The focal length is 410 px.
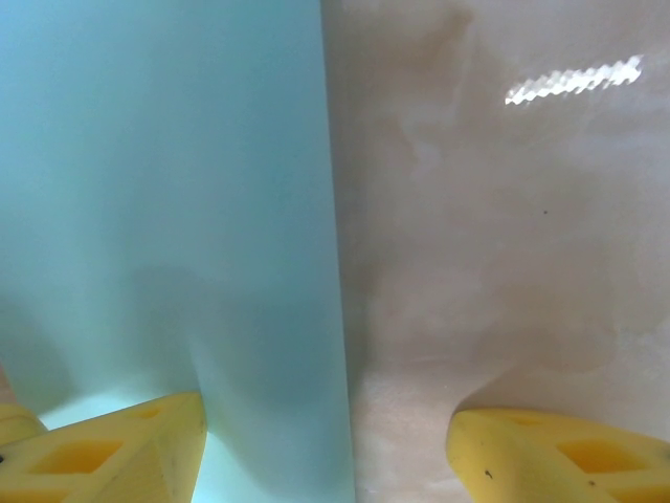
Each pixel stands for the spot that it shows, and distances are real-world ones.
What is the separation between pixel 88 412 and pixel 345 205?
0.075 metres

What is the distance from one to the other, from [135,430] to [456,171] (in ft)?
0.228

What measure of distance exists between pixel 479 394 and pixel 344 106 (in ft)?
0.185

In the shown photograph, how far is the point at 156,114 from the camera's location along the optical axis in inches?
2.55

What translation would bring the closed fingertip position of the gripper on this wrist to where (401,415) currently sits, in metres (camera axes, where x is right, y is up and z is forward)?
(0.012, 0.004, -0.013)

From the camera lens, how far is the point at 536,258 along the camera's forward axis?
6.5cm

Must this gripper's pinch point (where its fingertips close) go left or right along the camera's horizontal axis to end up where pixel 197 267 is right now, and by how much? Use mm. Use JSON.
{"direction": "left", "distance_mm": 25}

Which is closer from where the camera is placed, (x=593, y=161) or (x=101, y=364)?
(x=593, y=161)

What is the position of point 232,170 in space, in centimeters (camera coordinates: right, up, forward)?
(-1.6, 1.4, 6.6)

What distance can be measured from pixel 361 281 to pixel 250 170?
0.084ft

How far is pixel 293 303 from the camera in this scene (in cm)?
7.4

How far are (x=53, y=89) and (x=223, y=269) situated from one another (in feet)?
0.129

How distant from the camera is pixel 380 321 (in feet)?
0.238

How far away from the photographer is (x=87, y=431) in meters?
0.072

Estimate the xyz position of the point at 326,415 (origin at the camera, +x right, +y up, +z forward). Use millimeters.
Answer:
(-2, -32, 83)

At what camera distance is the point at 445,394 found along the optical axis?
0.077 metres

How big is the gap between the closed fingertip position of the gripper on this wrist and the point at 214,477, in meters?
0.033

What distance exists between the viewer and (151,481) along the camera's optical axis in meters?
0.069

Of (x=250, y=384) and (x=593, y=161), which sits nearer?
(x=593, y=161)

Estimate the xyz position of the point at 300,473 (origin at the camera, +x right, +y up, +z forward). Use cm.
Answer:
(-0.8, -4.8, 9.1)

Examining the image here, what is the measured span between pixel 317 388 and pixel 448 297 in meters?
0.032

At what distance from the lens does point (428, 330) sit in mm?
72

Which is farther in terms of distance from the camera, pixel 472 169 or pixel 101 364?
pixel 101 364

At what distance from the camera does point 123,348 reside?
0.268 ft
